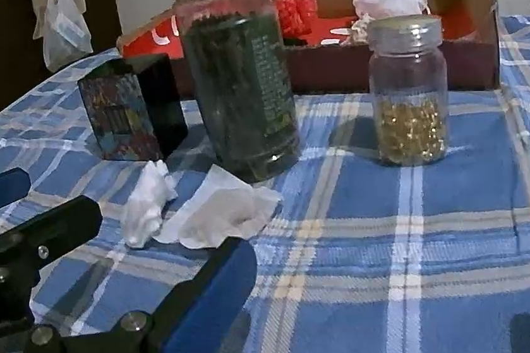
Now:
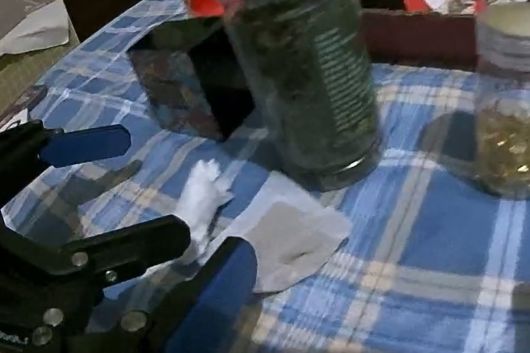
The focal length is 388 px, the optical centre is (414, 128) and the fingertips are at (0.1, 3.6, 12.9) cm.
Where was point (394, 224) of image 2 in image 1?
[318, 194]
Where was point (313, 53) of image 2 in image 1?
[248, 55]
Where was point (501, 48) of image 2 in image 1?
[386, 39]
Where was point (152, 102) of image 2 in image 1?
[97, 132]
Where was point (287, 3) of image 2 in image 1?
[228, 17]
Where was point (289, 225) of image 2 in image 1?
[231, 199]
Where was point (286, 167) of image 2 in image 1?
[224, 163]
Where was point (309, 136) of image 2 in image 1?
[244, 129]
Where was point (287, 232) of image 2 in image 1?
[231, 203]
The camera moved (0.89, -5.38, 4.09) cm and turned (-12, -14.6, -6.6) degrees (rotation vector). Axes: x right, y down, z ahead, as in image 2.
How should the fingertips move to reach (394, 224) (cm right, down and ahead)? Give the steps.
In image 1: (318, 194)
Lens distortion: small
Corrected for the turn = (318, 194) rotated by (12, 14.6, 6.6) degrees = (417, 106)
Disparity in y = 106 - 224 = -118 px
Pixels from centre = 106 - 128 = -22 px
Depth = (focal length * move down - pixels from centre * move ahead) / disparity = (388 * (-5.38) - (-22) * 4.09) / (-118) = (-2087.44 - (-89.98)) / (-118) = -1997.46 / (-118) = 16.9 cm
Right of the camera = (x - centre x) * depth / focal length = (394 - 414) * 16.9 / 388 = -0.9 cm
Down from the camera = (y - centre y) * depth / focal length = (224 - 128) * 16.9 / 388 = 4.2 cm
Offset = (right, down, depth) - fingertips = (-0.9, 4.2, 16.9) - (0.1, 3.6, 12.9) = (-1.0, 0.6, 4.0) cm
Between the fingers? no
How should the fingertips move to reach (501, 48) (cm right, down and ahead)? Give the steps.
In image 1: (386, 39)
Lens distortion: small
Corrected for the turn = (386, 39) rotated by (12, 14.6, 6.6) degrees = (504, -52)
Disparity in y = -52 - 48 = -100 px
Pixels from centre = -52 - 128 = -180 px
Depth = (focal length * move down - pixels from centre * move ahead) / disparity = (388 * (-5.38) - (-180) * 4.09) / (-100) = (-2087.44 - (-736.2)) / (-100) = -1351.24 / (-100) = 13.5 cm
Right of the camera = (x - centre x) * depth / focal length = (501 - 414) * 13.5 / 388 = 3.0 cm
Down from the camera = (y - centre y) * depth / focal length = (48 - 128) * 13.5 / 388 = -2.8 cm
Offset = (right, down, depth) - fingertips = (3.0, -2.8, 13.5) - (0.1, 3.6, 12.9) = (2.9, -6.4, 0.6) cm
Between the fingers? no
